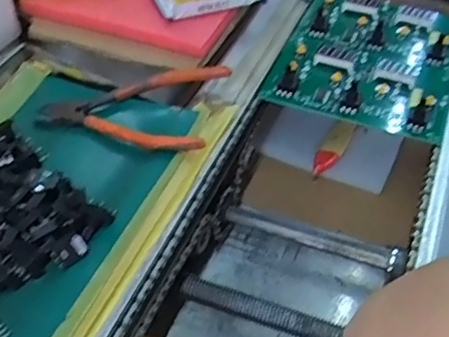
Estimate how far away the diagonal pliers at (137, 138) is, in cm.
46.6
